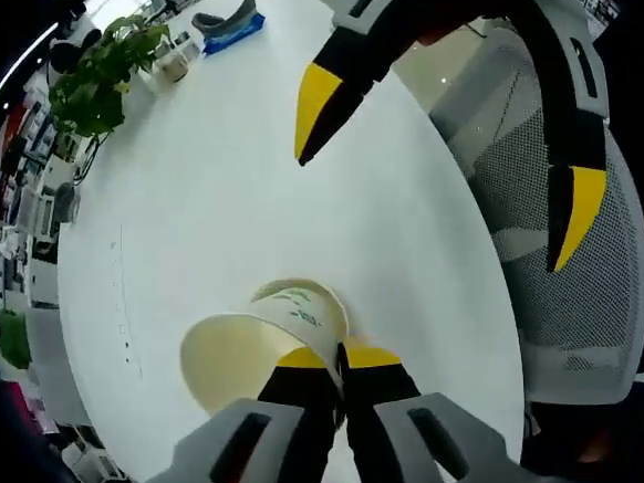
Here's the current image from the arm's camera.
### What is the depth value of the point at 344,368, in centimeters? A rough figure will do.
Estimated at 8 centimeters.

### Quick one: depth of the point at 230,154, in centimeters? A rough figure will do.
31 centimeters, roughly.

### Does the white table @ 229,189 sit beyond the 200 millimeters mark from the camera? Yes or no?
Yes.

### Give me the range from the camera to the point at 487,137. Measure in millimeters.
220 millimeters from the camera.

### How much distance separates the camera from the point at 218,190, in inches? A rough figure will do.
It's roughly 12 inches from the lens.

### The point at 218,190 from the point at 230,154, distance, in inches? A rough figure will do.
I'd say 2 inches.

